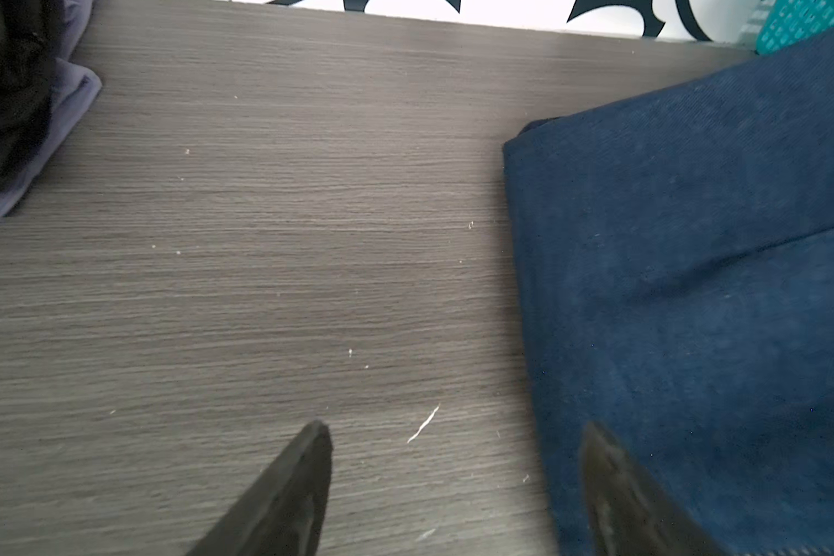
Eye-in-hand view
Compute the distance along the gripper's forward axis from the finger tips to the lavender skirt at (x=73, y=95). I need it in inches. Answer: about 8.4 in
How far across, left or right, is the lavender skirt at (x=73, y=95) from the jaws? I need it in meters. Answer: left by 0.263 m
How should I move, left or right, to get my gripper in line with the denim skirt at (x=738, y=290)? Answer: right
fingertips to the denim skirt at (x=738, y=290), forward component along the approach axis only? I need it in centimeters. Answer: about 8.5 cm
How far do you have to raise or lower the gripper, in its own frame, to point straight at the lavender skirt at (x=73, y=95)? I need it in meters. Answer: up by 0.053 m
